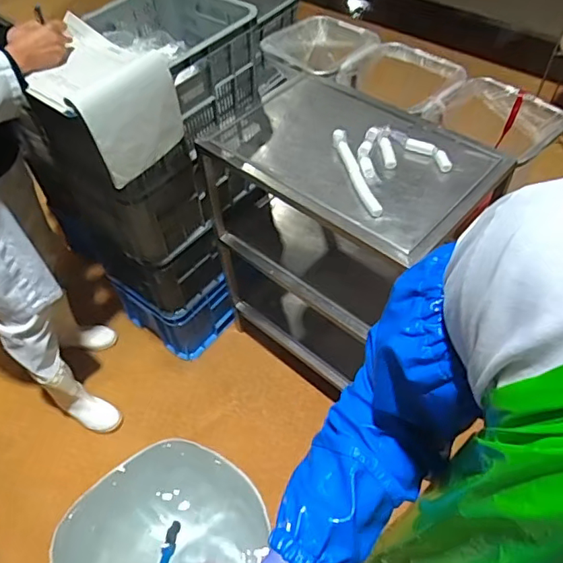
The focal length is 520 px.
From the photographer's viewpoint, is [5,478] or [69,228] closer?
[5,478]

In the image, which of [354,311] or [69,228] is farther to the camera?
[69,228]

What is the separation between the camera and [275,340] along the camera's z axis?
1712 millimetres

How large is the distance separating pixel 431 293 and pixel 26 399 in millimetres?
1668

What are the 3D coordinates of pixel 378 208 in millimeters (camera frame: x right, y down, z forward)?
(195, -148, 1056)

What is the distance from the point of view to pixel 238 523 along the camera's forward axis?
2.802 ft

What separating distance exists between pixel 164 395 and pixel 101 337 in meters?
0.32

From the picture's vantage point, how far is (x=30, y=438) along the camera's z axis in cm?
160.7

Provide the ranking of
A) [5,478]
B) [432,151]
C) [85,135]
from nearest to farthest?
[85,135], [432,151], [5,478]

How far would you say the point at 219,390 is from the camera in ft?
5.58

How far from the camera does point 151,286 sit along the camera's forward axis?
1532 millimetres

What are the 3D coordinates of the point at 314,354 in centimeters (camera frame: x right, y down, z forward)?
(10.1, 22.7, 162.1)

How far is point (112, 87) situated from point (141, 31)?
0.52m

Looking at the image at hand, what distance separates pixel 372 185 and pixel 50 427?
1.24 meters

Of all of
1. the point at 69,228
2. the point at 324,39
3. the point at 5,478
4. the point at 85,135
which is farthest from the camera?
the point at 69,228

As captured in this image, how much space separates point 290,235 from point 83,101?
2.245 feet

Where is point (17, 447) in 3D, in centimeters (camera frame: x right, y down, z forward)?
(-80.3, 50.5, 158.8)

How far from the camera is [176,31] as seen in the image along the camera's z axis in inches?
56.78

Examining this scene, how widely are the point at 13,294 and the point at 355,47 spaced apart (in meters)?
1.24

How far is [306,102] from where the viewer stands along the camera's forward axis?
1.32 m

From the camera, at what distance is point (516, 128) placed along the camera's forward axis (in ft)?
4.87

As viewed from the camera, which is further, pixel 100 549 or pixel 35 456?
pixel 35 456

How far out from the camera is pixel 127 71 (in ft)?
3.33
